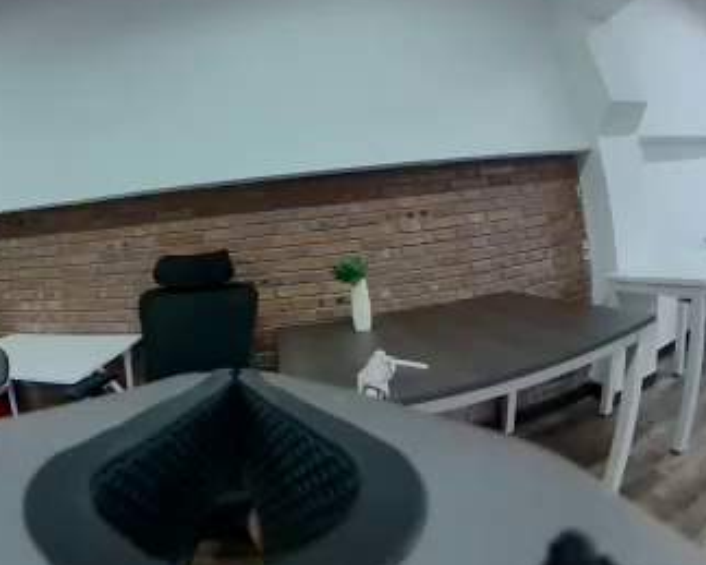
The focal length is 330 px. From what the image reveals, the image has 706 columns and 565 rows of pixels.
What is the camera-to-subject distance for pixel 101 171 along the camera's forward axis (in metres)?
1.157

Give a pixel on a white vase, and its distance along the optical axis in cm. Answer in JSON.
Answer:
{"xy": [356, 297], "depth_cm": 139.0}

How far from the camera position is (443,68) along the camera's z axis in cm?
152.8

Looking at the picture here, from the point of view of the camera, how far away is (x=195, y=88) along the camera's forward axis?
1.231 meters

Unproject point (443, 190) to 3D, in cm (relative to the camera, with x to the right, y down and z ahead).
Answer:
(47.4, -44.7, 170.8)

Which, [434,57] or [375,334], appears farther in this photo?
[434,57]

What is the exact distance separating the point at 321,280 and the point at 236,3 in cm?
149.3

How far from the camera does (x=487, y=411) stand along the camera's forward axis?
190.9 cm

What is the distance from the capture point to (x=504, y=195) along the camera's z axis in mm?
1802

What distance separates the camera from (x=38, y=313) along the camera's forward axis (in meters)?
1.251

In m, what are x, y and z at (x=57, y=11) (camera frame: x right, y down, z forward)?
(-1.573, -1.518, 0.942)

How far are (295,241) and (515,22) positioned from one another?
6.000 ft

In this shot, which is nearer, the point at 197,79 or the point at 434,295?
the point at 197,79

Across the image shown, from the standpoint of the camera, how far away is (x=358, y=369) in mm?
995

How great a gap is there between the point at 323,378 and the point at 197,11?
1.770m

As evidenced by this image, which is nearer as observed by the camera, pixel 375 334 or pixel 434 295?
pixel 375 334

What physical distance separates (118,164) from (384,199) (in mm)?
1303

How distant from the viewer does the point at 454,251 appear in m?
1.745
